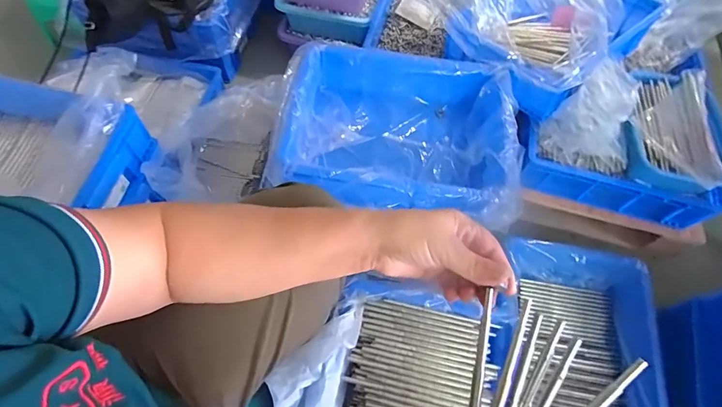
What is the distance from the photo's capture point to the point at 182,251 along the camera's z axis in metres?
0.327

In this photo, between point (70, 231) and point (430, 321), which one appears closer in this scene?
point (70, 231)

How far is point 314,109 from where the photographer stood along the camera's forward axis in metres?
0.845

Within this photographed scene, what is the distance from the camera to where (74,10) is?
39.57 inches

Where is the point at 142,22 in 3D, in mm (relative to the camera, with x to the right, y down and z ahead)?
(-548, -453, 963)

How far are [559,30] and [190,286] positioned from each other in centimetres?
100.5

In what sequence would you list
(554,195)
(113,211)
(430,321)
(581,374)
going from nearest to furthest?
(113,211)
(430,321)
(581,374)
(554,195)

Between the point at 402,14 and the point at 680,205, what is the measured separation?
32.93 inches

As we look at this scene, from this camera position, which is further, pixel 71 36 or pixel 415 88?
pixel 71 36

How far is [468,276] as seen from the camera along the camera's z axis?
0.322 meters

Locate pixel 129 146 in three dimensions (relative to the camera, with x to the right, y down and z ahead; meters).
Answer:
(-0.441, -0.110, 0.734)

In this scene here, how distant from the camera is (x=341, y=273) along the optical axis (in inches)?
14.23

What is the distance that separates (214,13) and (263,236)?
2.928 ft

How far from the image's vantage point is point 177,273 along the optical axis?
330 mm

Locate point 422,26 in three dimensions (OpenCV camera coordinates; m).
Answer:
(0.179, -0.512, 1.112)

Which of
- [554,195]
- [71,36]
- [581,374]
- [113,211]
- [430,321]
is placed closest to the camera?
[113,211]

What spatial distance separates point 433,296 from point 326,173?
0.288 m

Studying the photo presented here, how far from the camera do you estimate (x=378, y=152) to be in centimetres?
81.2

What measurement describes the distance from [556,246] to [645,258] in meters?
0.303

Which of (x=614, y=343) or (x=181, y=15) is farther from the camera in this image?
(x=181, y=15)

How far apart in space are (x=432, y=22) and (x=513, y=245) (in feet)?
2.251

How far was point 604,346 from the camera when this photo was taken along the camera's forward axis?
0.867 m

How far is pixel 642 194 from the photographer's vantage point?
827 mm
